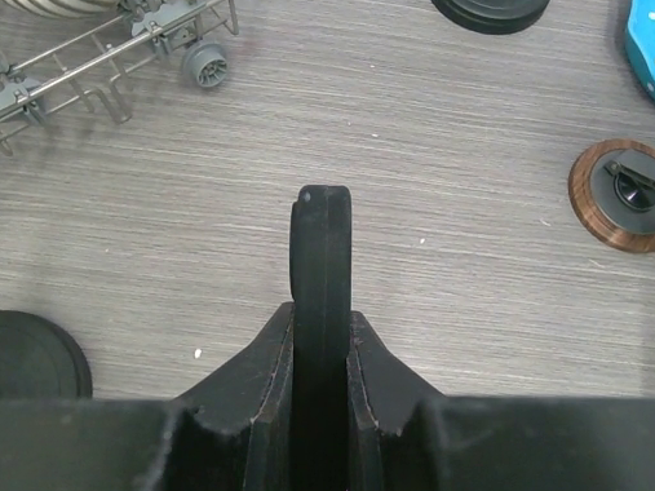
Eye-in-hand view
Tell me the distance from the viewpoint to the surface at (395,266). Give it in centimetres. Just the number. 35.3
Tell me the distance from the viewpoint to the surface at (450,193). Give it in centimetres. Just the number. 37.6
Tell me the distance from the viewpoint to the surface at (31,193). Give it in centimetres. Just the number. 35.3
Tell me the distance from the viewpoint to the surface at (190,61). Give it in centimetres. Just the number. 35.7
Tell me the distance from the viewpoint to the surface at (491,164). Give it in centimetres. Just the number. 38.6
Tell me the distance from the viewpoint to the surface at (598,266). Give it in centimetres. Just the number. 36.5
